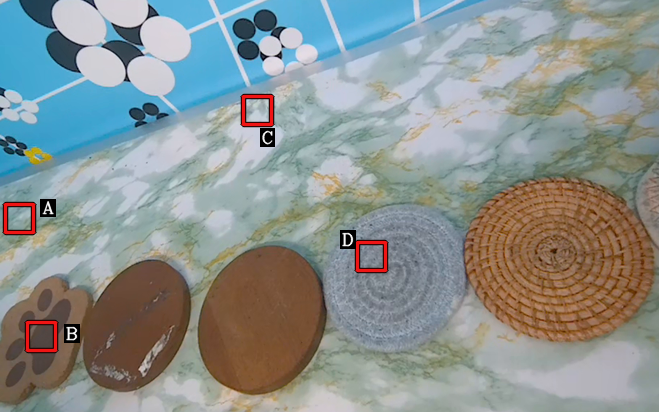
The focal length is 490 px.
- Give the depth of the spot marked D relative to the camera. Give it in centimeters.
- 37.2 cm
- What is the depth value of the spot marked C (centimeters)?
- 51.2 cm
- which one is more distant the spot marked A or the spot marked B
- the spot marked A
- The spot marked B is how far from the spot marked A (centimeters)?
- 19.8 cm
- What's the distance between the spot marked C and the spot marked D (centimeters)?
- 21.9 cm
